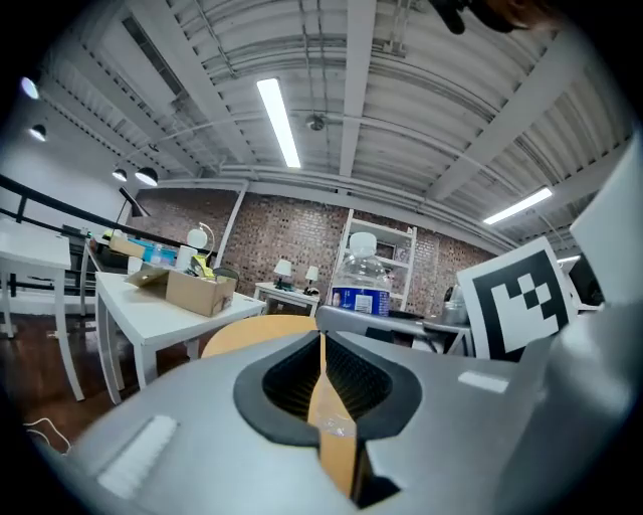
(1) Please tell me the depth of the bottle near x=360, y=288 as seen from the camera.
Solution: Roughly 0.14 m from the viewpoint.
(2) How far away from the viewer does pixel x=223, y=151 sit?
Solution: Pixel x=223, y=151 sits about 2.43 m away.
(3) Which object, pixel x=369, y=207 or pixel x=363, y=287, has more distance to the camera?
Solution: Pixel x=369, y=207 is the more distant one.
